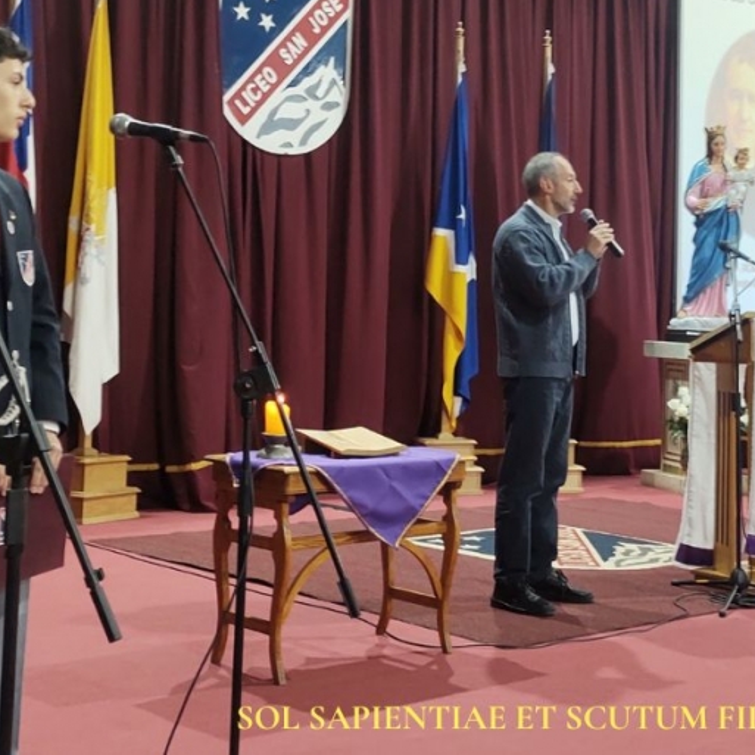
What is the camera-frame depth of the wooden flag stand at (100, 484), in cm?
575.4
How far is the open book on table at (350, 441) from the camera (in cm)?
354.5
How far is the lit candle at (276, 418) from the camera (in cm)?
348.4
